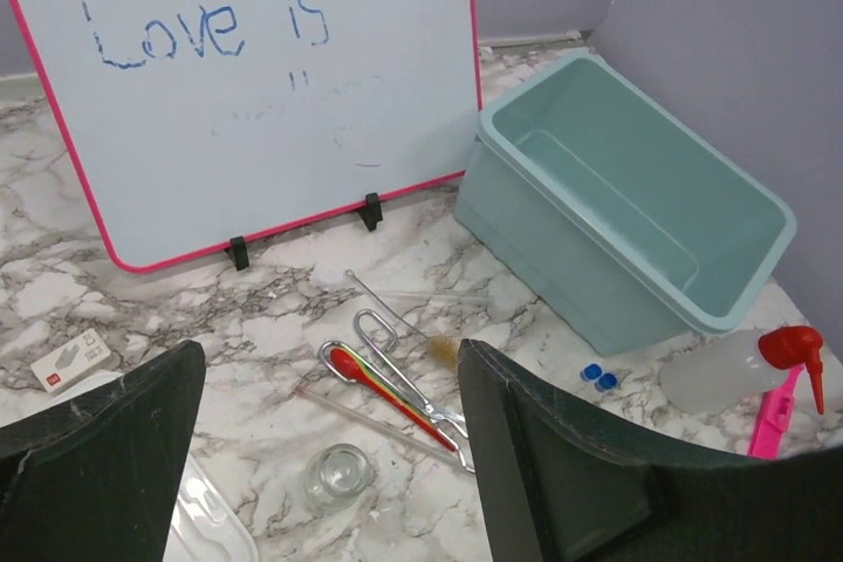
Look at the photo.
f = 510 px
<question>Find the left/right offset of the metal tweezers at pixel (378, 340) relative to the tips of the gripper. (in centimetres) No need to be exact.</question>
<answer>Right 3 cm</answer>
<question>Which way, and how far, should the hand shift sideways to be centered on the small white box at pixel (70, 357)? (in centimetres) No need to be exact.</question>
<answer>Left 23 cm</answer>
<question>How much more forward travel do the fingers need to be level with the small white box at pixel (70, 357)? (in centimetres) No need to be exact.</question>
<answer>15 cm</answer>
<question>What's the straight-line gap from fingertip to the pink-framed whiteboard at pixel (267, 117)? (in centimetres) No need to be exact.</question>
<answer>38 cm</answer>
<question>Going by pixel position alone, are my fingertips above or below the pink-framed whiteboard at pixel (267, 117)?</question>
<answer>Below</answer>
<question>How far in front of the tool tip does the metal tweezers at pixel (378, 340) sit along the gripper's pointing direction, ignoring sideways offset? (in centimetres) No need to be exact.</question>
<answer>20 cm</answer>
